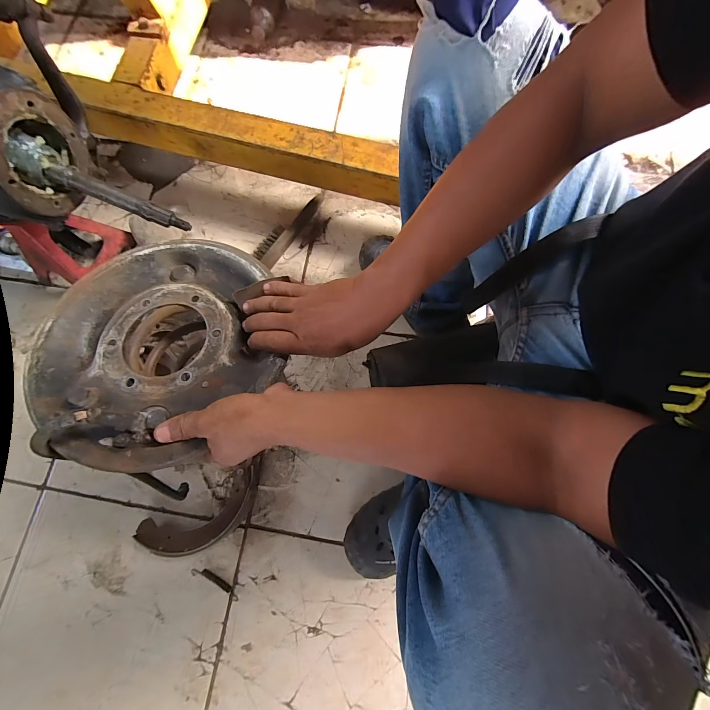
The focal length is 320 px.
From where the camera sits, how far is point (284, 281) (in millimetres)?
364

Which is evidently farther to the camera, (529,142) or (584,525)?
(529,142)

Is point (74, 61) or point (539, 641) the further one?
point (74, 61)

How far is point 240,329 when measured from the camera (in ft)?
1.220

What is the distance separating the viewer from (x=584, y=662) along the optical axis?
14.5cm

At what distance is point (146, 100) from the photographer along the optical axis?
615 mm

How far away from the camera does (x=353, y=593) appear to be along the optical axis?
21.94 inches

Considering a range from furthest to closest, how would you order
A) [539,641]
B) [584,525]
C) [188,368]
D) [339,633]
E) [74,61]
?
[74,61] → [339,633] → [188,368] → [584,525] → [539,641]

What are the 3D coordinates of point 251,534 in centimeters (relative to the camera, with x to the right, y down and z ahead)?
(-18.9, 32.6, 57.9)

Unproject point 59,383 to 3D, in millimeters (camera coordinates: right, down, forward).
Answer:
(-309, 29, 333)

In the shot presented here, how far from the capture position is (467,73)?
31.4 cm

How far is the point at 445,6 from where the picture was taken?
296mm

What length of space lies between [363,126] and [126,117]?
0.513 meters

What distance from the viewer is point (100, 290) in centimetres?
38.2

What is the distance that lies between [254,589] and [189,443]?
1.368 ft

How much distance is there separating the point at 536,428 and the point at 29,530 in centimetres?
84.1

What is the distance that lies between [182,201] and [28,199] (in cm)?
37.7

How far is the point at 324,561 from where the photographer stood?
56.5cm

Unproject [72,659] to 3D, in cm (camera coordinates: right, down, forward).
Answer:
(-46.5, 50.3, 52.5)

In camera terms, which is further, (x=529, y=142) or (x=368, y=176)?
(x=368, y=176)

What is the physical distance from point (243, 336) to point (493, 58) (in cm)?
37.4

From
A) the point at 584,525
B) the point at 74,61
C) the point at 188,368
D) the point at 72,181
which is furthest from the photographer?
the point at 74,61

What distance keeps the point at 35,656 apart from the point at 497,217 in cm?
93.9
